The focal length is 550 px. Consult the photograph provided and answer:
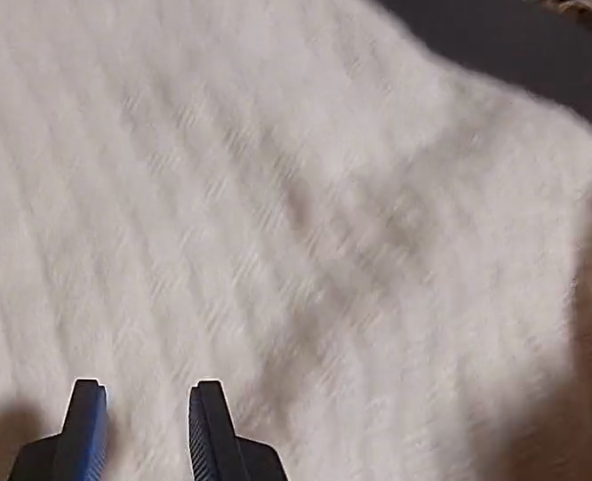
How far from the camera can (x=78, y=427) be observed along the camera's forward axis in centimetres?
9.2

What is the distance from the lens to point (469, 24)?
450 mm

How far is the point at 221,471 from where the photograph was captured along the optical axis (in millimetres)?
85

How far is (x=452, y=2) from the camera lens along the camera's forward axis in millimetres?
466

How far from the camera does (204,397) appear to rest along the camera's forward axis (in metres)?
0.108
